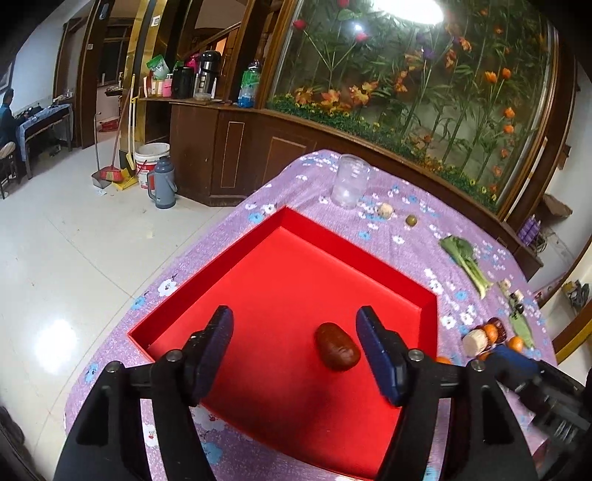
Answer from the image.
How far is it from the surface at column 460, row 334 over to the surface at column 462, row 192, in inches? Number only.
52
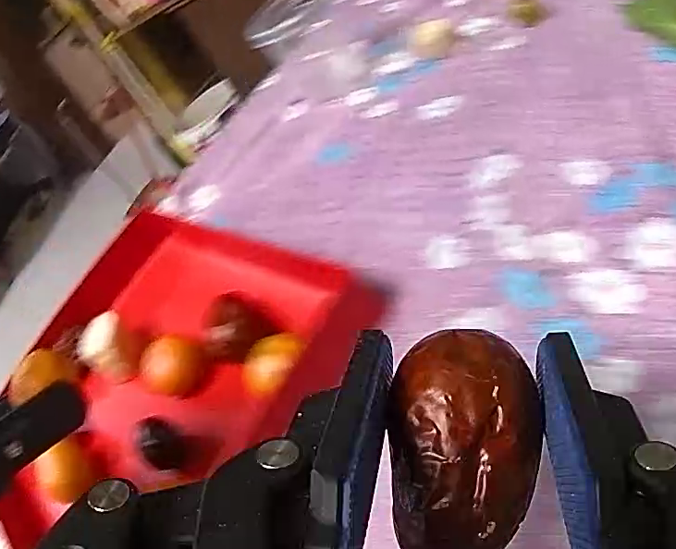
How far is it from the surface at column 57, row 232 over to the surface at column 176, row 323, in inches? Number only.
131
